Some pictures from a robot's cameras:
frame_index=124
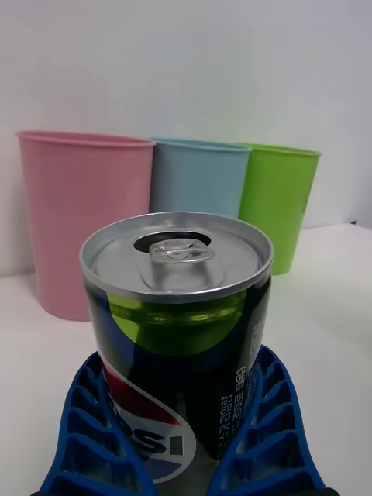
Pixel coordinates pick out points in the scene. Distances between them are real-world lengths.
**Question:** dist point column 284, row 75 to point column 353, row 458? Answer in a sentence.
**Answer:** My estimate is 640 mm.

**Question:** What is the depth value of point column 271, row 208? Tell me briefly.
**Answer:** Depth: 520 mm.

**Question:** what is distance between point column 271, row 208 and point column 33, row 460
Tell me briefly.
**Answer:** Roughly 455 mm in a straight line.

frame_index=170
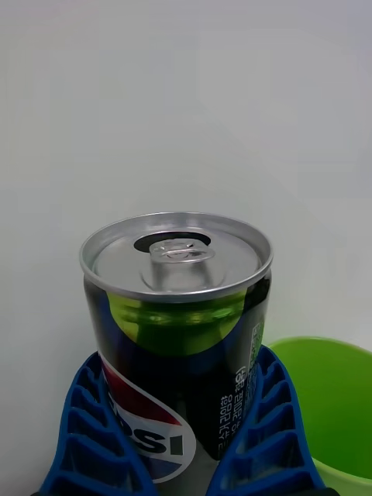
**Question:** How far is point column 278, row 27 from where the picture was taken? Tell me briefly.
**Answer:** Roughly 244 mm.

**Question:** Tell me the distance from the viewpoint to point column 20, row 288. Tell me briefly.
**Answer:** 182 mm or so.

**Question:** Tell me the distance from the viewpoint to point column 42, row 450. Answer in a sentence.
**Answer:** I'd say 225 mm.

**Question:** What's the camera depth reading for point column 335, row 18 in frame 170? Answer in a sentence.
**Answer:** It's 278 mm away.

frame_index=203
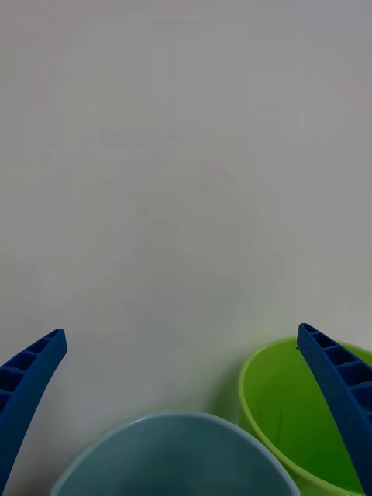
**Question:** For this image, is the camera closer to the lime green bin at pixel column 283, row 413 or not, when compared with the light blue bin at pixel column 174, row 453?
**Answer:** No.

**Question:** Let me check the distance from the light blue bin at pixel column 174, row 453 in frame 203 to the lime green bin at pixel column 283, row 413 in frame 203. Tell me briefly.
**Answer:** Around 157 mm.

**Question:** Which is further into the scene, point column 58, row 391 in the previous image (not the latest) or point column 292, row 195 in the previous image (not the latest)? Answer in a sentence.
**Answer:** Point column 292, row 195 in the previous image (not the latest) is the more distant one.

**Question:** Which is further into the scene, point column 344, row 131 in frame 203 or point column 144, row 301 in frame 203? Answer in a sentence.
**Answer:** That's point column 344, row 131 in frame 203.

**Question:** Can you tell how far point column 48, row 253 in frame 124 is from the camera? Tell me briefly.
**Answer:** Maybe 370 mm.

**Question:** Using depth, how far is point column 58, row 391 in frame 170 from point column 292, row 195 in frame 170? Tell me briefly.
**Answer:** Around 270 mm.

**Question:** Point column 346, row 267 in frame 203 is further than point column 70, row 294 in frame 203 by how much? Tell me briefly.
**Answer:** About 201 mm.

